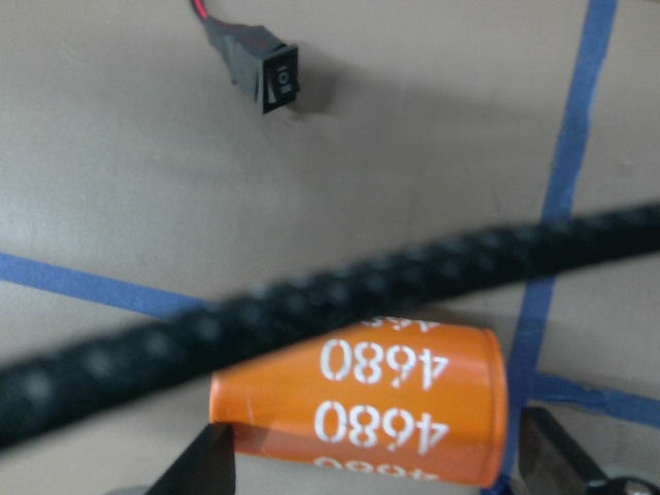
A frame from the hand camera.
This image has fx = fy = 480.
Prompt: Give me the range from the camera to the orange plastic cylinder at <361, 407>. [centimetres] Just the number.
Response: 13.4

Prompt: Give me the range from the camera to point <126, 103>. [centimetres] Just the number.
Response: 18.0

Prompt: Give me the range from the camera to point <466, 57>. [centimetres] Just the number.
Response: 17.4

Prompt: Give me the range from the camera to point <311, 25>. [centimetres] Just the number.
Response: 17.6

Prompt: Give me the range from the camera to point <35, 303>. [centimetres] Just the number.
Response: 18.2

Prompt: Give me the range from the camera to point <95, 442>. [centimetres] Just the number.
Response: 18.1

